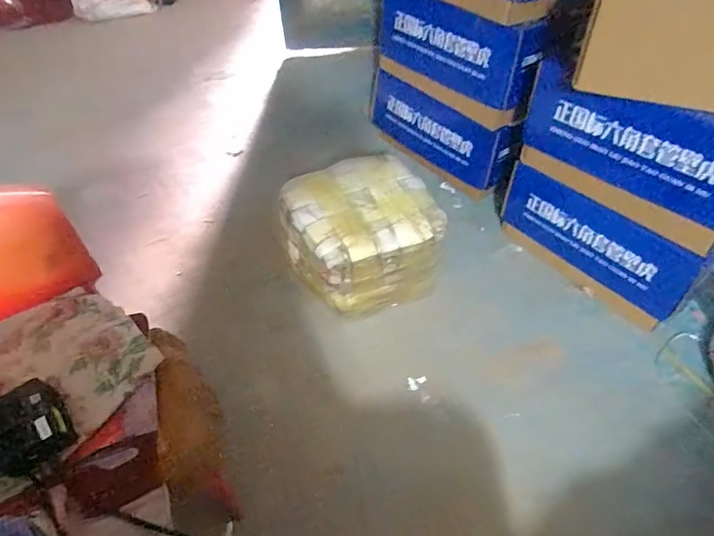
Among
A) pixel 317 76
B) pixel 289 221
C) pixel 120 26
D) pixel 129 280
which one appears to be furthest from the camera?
pixel 120 26

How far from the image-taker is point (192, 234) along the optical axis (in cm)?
116.9

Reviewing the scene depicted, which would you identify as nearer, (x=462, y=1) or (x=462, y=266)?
(x=462, y=1)

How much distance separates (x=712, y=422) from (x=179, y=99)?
1.579 meters

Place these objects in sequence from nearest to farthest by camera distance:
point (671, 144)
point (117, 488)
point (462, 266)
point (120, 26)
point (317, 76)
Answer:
point (117, 488) → point (671, 144) → point (462, 266) → point (317, 76) → point (120, 26)

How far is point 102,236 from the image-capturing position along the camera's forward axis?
114.1cm

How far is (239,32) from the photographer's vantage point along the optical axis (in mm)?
1827

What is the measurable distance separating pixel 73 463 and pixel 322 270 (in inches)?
18.33

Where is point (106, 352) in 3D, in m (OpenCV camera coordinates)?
(-0.308, 0.104, 0.598)

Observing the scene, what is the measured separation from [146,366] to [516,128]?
891mm

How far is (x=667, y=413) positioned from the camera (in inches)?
34.23

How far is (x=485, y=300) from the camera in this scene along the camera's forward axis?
114.0 centimetres

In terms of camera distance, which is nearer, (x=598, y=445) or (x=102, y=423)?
(x=102, y=423)

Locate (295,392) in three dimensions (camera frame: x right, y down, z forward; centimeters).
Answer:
(-11.8, 23.9, 92.9)

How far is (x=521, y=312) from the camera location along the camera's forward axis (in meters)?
1.085

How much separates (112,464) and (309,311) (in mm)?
497

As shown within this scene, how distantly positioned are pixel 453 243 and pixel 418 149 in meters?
0.270

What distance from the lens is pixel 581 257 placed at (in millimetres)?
1007

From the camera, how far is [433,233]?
2.943 ft

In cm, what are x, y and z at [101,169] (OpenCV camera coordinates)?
(-69.3, -26.8, 131.5)

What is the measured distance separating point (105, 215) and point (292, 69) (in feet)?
2.639

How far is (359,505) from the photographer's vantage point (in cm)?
82.1

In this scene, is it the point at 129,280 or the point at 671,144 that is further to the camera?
the point at 129,280
